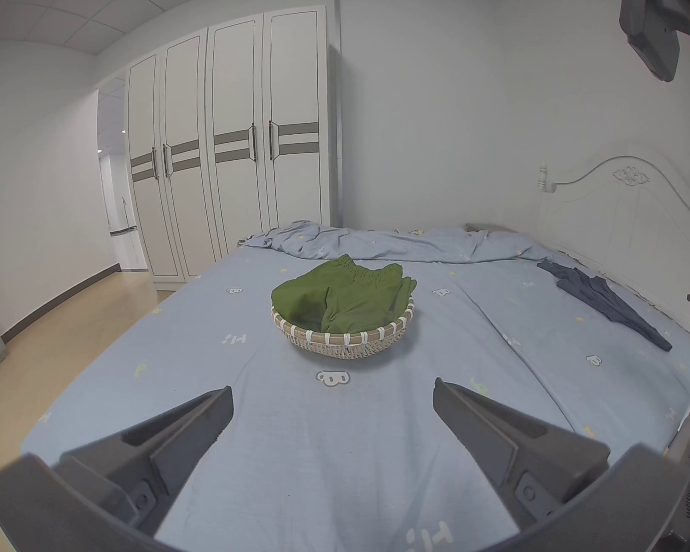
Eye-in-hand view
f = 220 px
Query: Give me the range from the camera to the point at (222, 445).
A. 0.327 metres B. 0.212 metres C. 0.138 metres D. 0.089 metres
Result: B. 0.212 metres
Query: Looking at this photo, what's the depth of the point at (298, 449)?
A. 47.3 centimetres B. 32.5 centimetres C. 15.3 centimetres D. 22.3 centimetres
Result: D. 22.3 centimetres
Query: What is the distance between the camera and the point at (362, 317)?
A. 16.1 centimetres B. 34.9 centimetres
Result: B. 34.9 centimetres
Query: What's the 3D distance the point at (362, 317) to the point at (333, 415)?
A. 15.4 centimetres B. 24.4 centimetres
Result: A. 15.4 centimetres
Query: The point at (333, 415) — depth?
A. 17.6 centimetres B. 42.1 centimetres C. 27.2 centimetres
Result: C. 27.2 centimetres
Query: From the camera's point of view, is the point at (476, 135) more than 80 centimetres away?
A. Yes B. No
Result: A. Yes
